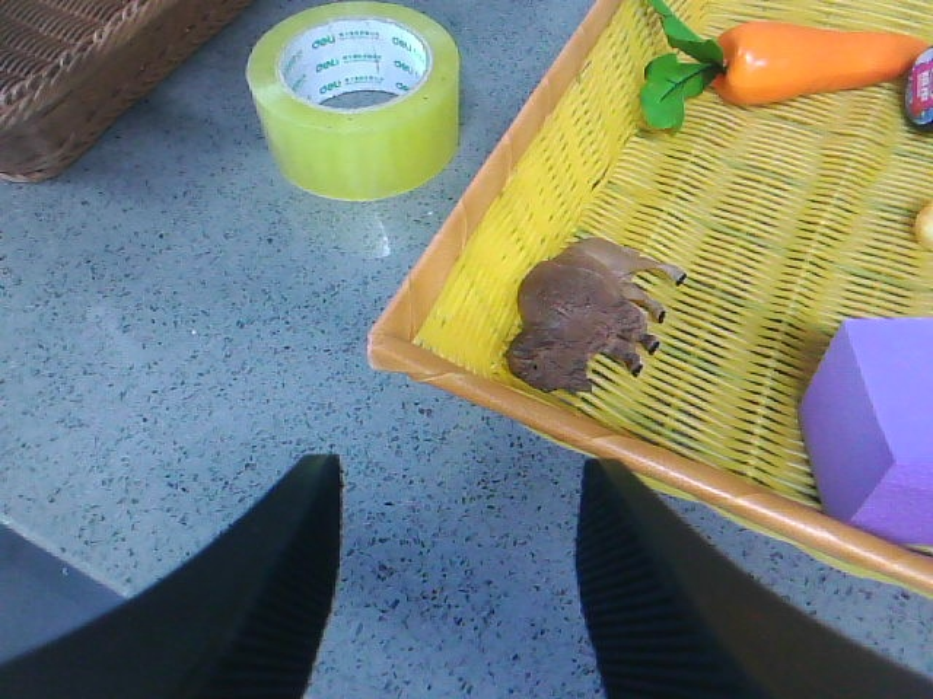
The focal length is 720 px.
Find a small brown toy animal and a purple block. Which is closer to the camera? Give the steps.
Small brown toy animal: pixel (583, 313), depth ≈ 28.9 cm
Purple block: pixel (875, 431), depth ≈ 23.4 cm
Compare the depths: 23.4 < 28.9
Closer to the camera: purple block
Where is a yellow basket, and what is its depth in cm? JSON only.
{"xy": [481, 191], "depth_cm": 28.0}
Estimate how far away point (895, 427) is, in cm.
23.1
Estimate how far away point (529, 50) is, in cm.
45.8
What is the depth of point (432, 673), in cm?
25.2
